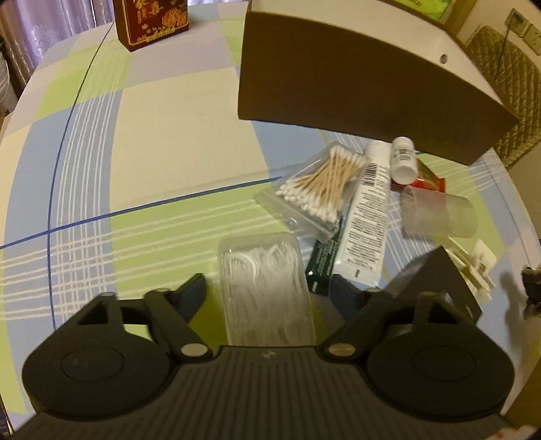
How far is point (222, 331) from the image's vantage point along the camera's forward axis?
0.544ft

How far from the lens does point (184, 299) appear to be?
0.11 metres

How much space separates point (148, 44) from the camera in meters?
0.28

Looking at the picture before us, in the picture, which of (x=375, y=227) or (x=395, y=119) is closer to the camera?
(x=375, y=227)

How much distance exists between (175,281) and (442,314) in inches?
6.71

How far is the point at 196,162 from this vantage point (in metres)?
0.22

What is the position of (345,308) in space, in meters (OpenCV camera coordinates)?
(0.038, 0.048, 0.122)

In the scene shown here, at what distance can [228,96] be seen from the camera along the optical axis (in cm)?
25.7

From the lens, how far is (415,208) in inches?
8.28

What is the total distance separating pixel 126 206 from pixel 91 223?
3.7 centimetres

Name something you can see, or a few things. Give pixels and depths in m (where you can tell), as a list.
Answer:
- clear cup (439, 213)
- clear floss-pick case (266, 290)
- checked cloth (162, 135): 0.225 m
- small white bottle (403, 158): 0.216 m
- dark green packet (321, 267): 0.191 m
- white hook pack (479, 267): 0.172 m

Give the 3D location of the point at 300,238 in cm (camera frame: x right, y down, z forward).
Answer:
(2.4, 1.8, 20.6)

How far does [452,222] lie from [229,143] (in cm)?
23.1

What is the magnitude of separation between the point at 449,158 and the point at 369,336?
12.97 inches

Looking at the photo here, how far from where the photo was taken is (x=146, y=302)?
0.281 feet

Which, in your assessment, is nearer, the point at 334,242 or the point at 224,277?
the point at 224,277

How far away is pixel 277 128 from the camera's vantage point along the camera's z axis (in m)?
0.25
